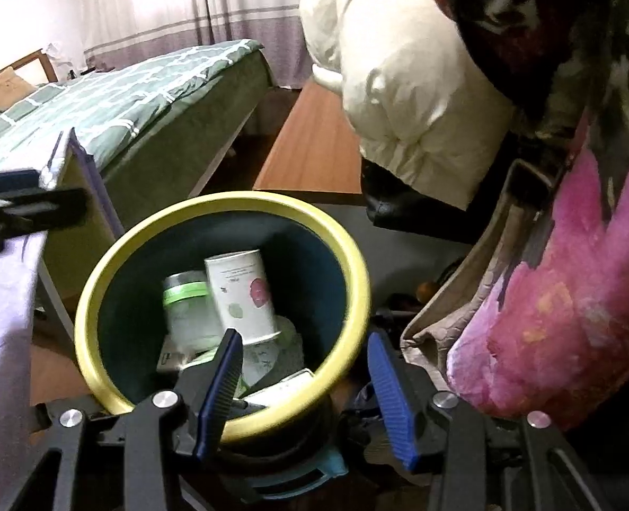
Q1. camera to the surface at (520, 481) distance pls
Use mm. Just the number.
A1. 49

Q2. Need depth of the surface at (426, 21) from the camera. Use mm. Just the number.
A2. 112

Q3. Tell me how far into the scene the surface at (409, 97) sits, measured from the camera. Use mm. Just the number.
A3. 135

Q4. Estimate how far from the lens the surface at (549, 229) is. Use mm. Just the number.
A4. 93

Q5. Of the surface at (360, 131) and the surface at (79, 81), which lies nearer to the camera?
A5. surface at (360, 131)

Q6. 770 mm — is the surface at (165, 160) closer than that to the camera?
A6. No.

